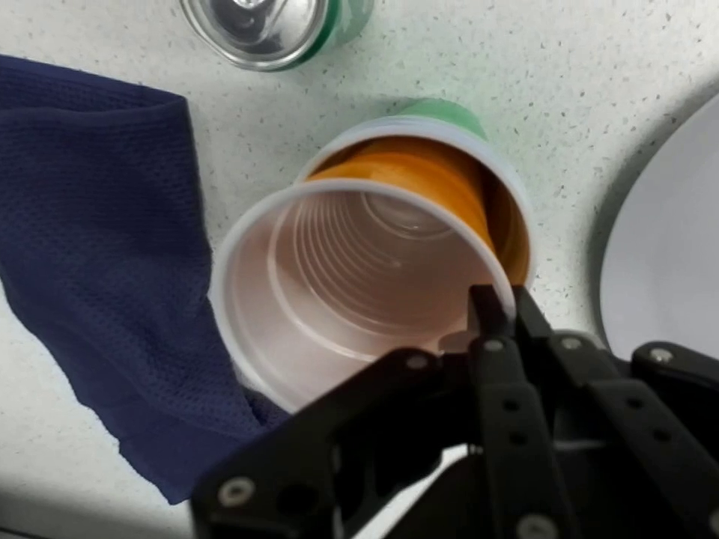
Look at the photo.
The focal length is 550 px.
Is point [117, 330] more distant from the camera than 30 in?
no

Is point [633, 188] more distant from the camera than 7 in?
yes

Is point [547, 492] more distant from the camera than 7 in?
no

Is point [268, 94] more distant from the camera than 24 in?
no

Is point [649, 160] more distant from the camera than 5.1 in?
yes

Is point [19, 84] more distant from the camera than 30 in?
no

